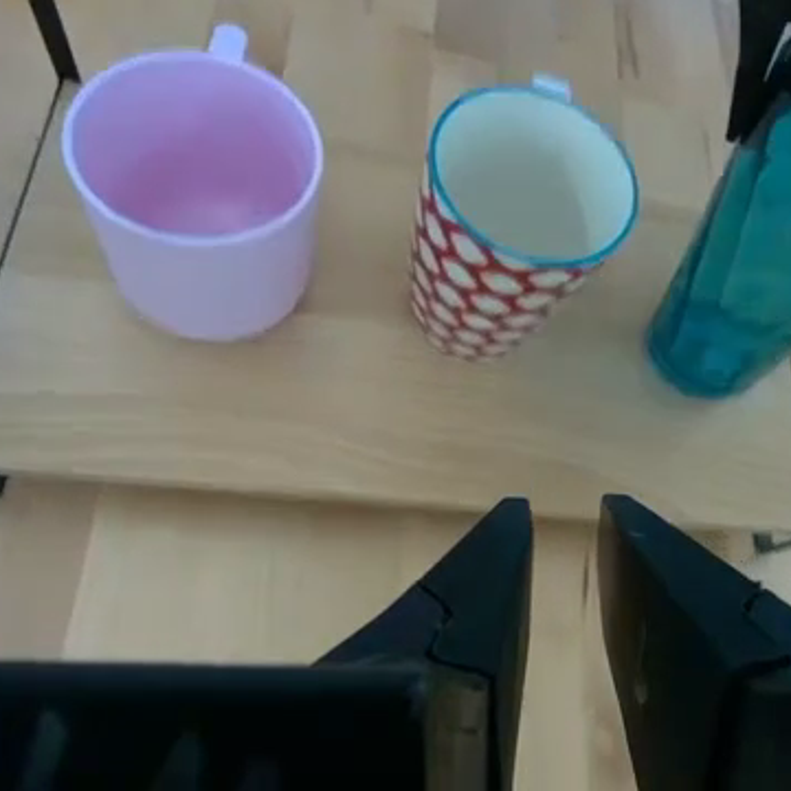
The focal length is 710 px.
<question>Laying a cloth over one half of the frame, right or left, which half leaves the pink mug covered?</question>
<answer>Left</answer>
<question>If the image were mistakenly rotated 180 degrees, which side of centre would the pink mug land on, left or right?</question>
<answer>Right</answer>
